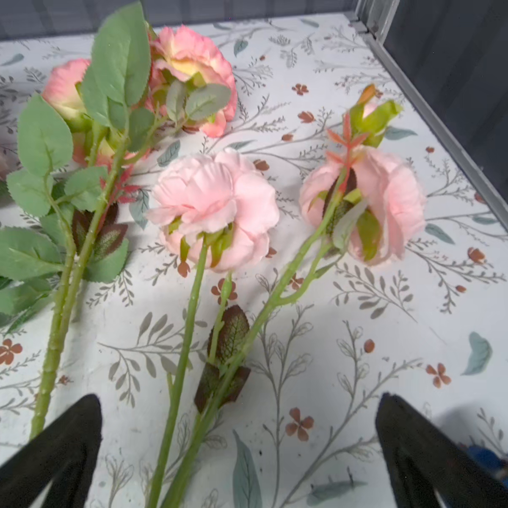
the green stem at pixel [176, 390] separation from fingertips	7.2 cm
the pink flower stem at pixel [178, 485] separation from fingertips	7.3 cm
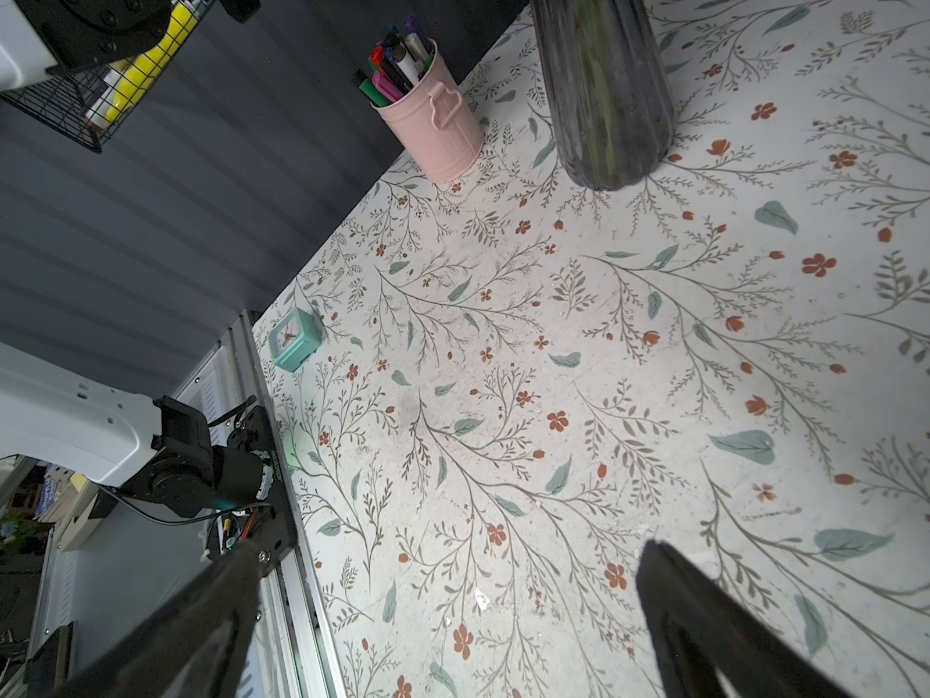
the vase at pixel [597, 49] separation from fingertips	32.4 cm
